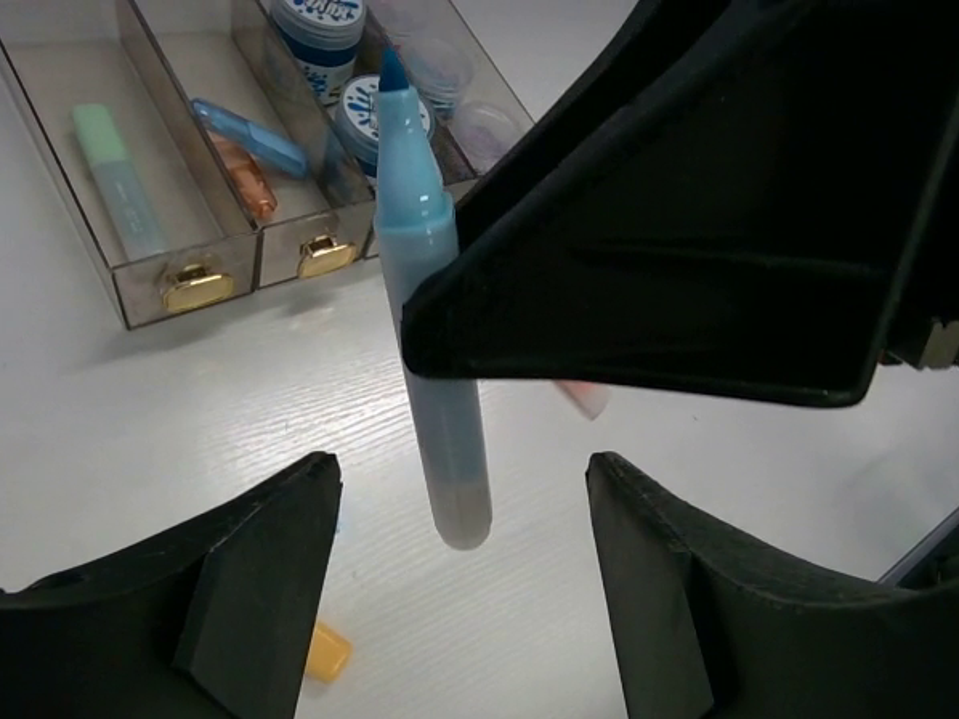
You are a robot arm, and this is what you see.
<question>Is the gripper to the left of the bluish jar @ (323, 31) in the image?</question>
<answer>No</answer>
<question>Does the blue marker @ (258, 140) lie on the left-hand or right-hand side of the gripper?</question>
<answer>Left</answer>
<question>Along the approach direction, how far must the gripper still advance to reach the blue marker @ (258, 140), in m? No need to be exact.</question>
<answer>0.31 m</answer>
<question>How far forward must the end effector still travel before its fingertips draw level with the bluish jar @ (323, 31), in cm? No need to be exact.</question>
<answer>38 cm</answer>
